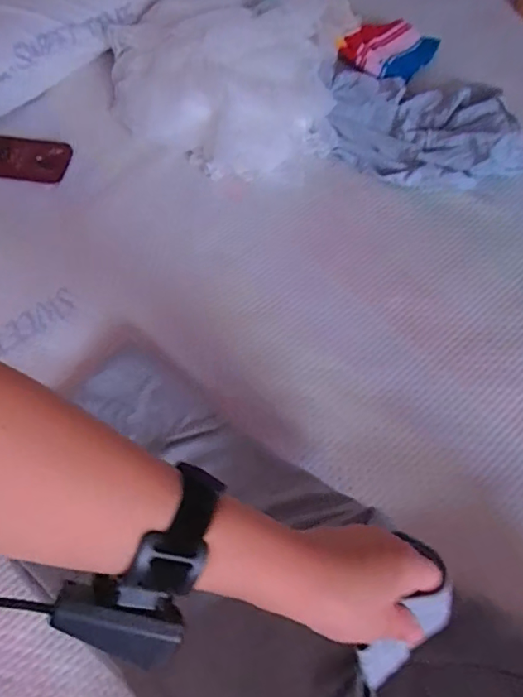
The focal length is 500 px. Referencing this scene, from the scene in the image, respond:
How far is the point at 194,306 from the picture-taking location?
0.669 metres

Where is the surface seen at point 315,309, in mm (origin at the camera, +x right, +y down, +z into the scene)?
(72, -52, 671)

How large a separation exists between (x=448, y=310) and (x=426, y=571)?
39.8 centimetres

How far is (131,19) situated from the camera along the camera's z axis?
0.929 meters

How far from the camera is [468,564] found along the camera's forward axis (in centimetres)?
48.6

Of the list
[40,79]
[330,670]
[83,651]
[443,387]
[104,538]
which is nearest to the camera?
[104,538]

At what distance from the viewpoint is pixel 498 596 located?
467mm

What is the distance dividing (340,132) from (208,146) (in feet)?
0.684

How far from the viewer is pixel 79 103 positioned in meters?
0.884

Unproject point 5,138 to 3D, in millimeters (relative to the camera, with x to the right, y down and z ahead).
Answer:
(-444, -363, 880)

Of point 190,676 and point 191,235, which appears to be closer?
point 190,676

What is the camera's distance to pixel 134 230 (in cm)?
75.9

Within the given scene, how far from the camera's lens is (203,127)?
75.6cm

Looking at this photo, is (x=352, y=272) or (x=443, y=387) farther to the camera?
(x=352, y=272)

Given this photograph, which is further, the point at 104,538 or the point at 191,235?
the point at 191,235

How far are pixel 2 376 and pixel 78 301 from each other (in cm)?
52.7

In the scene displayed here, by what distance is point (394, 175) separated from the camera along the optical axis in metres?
0.757

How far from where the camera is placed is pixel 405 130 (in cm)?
78.3

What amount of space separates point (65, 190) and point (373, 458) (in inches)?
25.49

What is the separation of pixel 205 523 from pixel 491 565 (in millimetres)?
362

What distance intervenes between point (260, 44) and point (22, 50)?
408 millimetres

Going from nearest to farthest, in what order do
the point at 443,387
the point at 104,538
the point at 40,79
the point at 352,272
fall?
the point at 104,538 → the point at 443,387 → the point at 352,272 → the point at 40,79

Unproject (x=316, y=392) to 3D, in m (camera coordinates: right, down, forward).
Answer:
(0.066, 0.053, 0.599)
